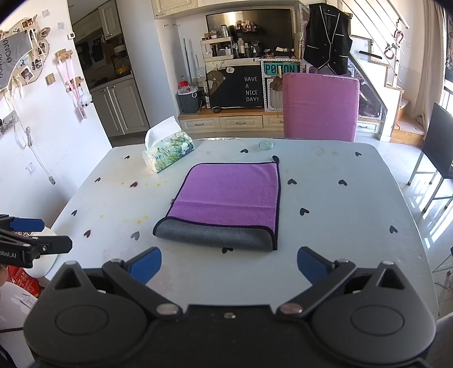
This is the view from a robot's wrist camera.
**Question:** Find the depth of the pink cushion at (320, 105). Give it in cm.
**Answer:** The pink cushion at (320, 105) lies at roughly 170.5 centimetres from the camera.

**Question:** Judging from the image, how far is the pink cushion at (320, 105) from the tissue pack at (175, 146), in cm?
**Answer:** The estimated distance from the tissue pack at (175, 146) to the pink cushion at (320, 105) is 157.7 centimetres.

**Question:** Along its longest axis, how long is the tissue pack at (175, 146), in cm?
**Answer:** Tip to tip, the tissue pack at (175, 146) measures about 18.4 centimetres.

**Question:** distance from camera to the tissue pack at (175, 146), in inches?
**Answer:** The depth of the tissue pack at (175, 146) is 28.0 inches.

